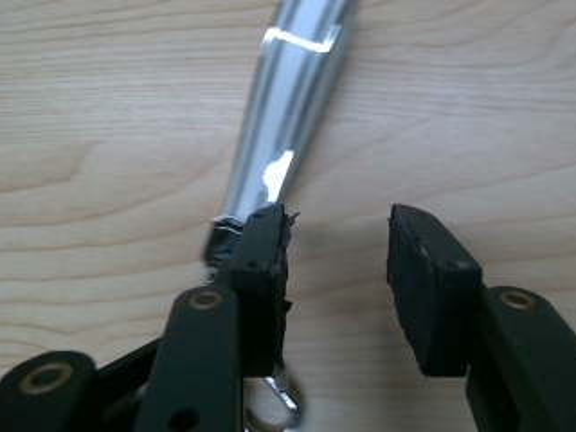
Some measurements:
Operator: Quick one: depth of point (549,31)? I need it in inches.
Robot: 4.3 inches
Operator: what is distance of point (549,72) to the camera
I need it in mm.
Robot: 109 millimetres
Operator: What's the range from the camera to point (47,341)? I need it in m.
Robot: 0.143 metres
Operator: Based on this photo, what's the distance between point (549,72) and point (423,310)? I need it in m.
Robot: 0.085 metres
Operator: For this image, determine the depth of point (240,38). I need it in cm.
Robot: 12.7 centimetres
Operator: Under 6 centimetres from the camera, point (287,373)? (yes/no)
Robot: no
